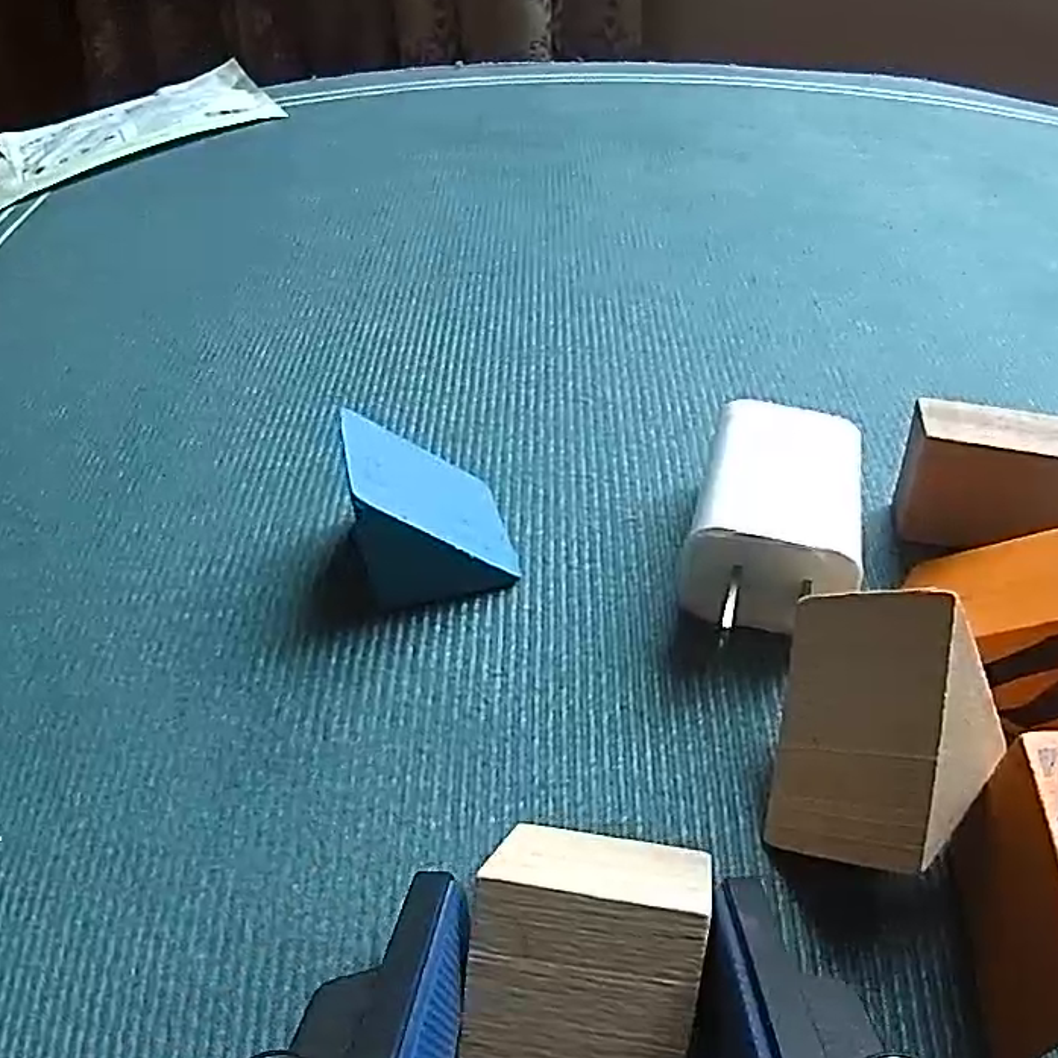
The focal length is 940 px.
Q: Would a camera move just long enough to touch the blue wedge seen at <428, 510> be too short to touch the plain wooden cube seen at <588, 966>?
A: no
Q: If you're looking at the blue wedge seen at <428, 510> in the image and want to look at the white charger next, which way do you shift your gaze, left or right?
A: right
Q: After swapping the positions of the white charger and the plain wooden cube seen at <588, 966> in an editor, which side of the white charger is the plain wooden cube seen at <588, 966> on, left or right?
A: right
Q: Consider two statements: the plain wooden cube seen at <588, 966> is to the right of the plain wooden wedge seen at <884, 730>, and the plain wooden cube seen at <588, 966> is to the left of the plain wooden wedge seen at <884, 730>. Which statement fails, the first claim or the second claim?
A: the first claim
